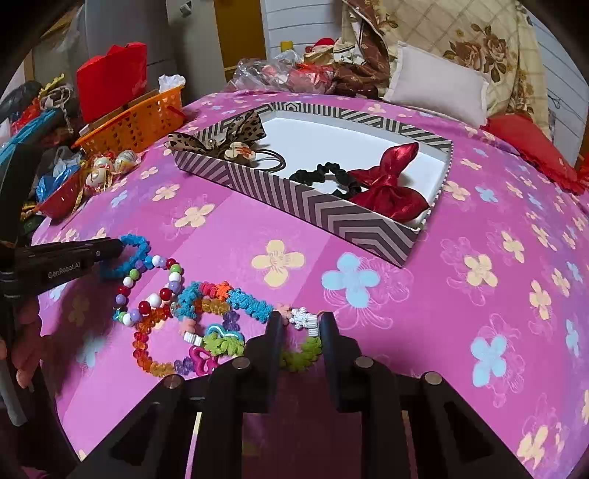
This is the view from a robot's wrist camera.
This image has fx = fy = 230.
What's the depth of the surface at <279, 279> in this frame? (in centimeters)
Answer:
15.4 centimeters.
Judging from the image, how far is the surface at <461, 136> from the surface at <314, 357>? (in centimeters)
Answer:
51.4 centimeters.
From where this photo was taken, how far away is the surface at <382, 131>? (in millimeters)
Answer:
283 millimeters.
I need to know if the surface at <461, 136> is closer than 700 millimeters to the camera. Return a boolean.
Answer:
True
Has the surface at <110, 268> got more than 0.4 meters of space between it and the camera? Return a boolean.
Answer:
False
